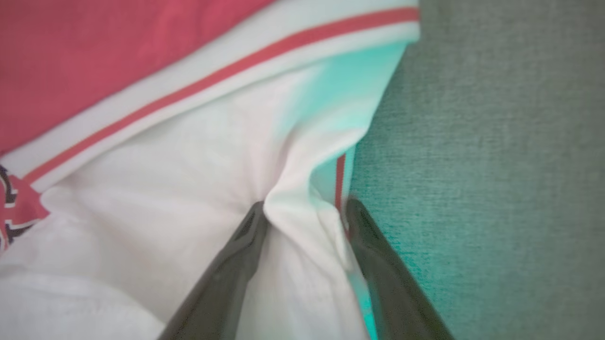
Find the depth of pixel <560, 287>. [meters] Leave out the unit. 0.093
